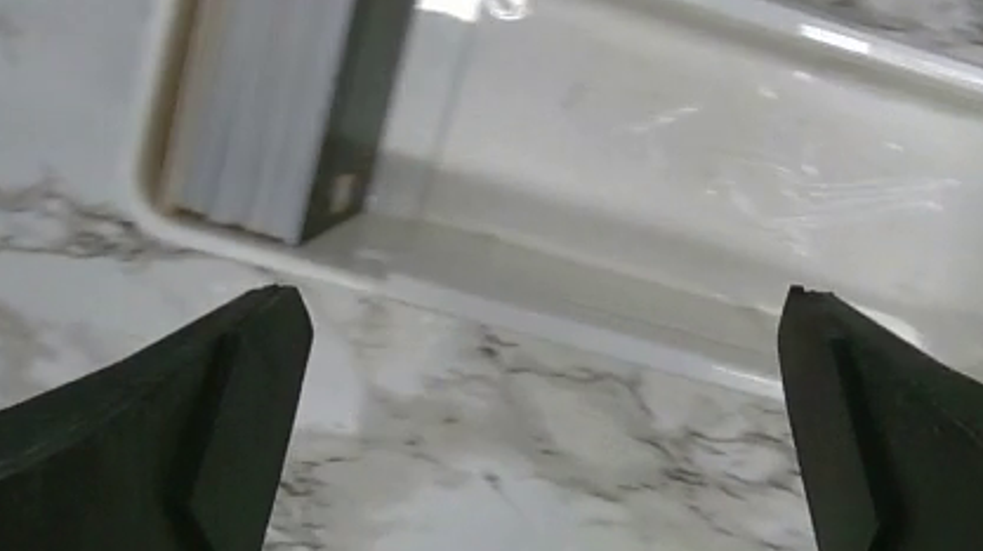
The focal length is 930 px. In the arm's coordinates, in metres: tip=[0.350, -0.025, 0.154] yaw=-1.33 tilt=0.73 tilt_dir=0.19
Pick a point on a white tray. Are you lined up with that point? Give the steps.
White tray: at (630, 149)
Where the gripper would land, going straight down: (541, 195)
Error right in the image ≈ 0.027 m
Error up in the image ≈ 0.014 m
Image right, in the arm's axes = (cos(yaw), sin(yaw)) = (cos(-1.33), sin(-1.33)) = (0.238, -0.971)
Image up, in the arm's axes = (-sin(yaw), cos(yaw)) = (0.971, 0.238)
Move = error right × image right + error up × image up = 0.027 × (0.238, -0.971) + 0.014 × (0.971, 0.238) = (0.020, -0.023) m
New position = tip + move = (0.350, -0.025) + (0.020, -0.023) = (0.370, -0.048) m
Distance to move = √(0.020² + (-0.023)²) = 0.030 m
Lined up (within 0.02 m)? 0.030 ≥ 0.02, so no
